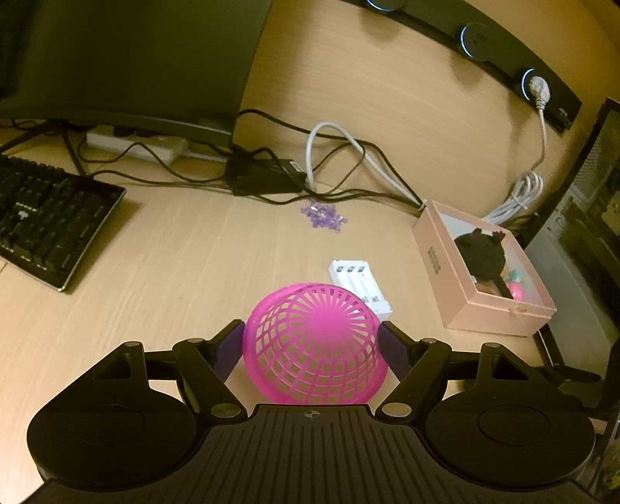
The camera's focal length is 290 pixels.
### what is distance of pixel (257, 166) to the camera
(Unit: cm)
38.9

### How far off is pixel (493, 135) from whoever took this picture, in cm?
39.0

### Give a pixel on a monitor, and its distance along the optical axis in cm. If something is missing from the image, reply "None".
(128, 58), 21.6 cm

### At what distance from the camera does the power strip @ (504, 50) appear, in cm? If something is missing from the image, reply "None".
26.6

